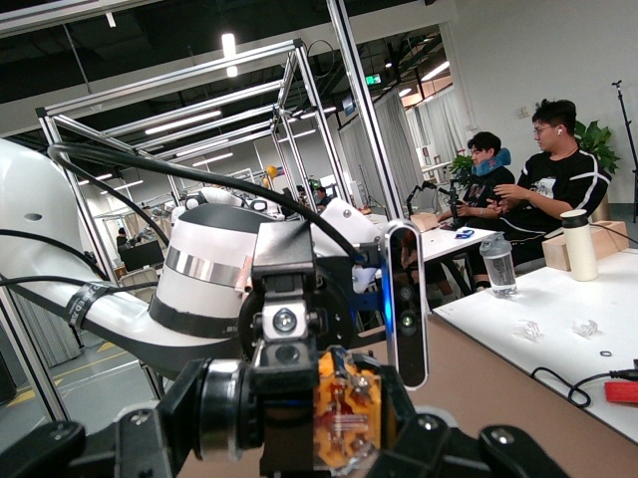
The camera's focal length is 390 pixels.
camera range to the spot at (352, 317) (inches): 8.8
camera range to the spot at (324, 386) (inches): 5.3
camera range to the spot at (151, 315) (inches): 12.3
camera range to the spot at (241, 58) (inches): 67.9
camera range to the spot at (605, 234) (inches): 50.6
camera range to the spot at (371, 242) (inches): 10.0
